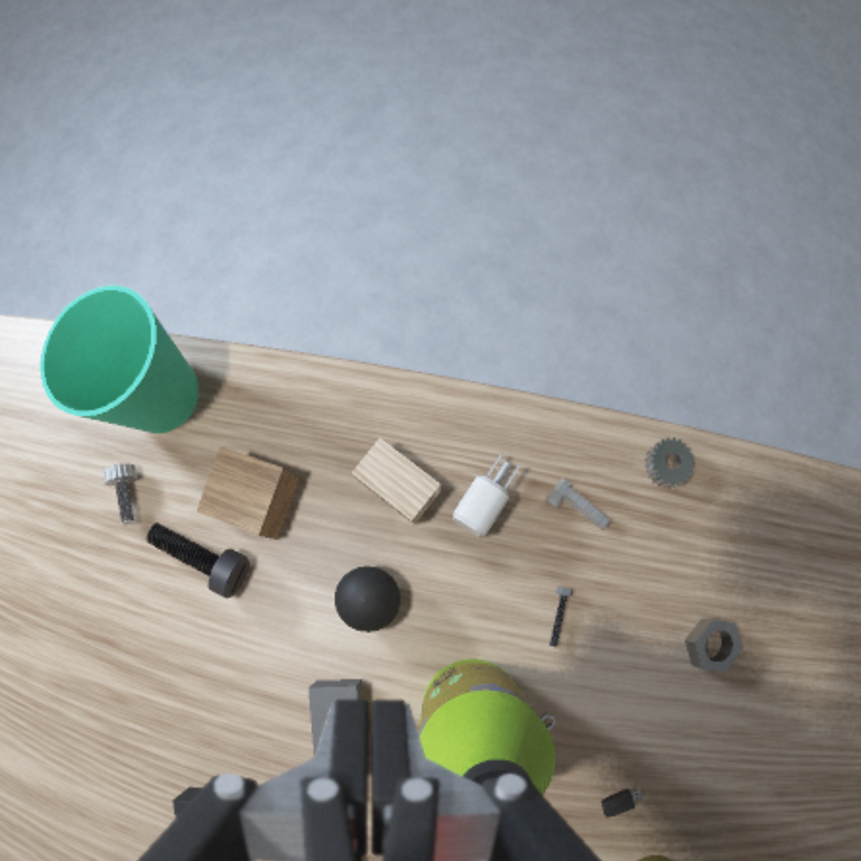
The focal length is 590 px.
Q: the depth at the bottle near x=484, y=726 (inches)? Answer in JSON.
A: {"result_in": 8.7}
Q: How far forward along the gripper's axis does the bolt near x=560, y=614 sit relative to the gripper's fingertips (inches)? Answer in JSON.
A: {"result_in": 8.5}
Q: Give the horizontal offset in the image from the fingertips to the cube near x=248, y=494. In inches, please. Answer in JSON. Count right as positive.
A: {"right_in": -2.8}
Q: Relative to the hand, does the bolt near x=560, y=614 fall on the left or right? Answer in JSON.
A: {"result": "right"}
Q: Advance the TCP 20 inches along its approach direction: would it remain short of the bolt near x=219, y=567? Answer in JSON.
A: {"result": false}
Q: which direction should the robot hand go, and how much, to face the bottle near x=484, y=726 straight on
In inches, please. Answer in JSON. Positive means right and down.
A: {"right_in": 1.8, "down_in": 3.2}
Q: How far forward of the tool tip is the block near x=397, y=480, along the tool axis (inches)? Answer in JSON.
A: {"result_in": 9.4}
